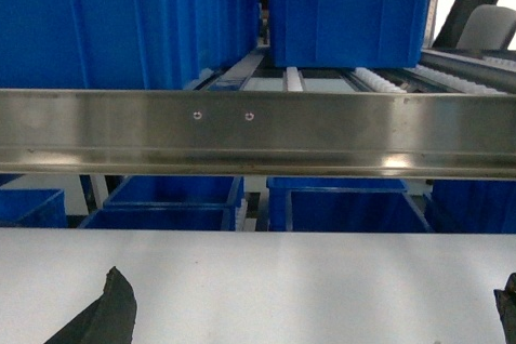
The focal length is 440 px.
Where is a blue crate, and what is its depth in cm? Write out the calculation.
Location: (369, 25)
Edges: (269, 24), (424, 24)
Size in the image = 424 - 269 = 155 px
Physical size ≈ 32.5 cm
Distance from the camera = focal length · physical size / size in the image = 440 · 32.5 / 155 = 92.3 cm
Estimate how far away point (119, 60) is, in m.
0.476
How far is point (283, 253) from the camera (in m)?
0.532
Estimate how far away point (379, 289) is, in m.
0.481
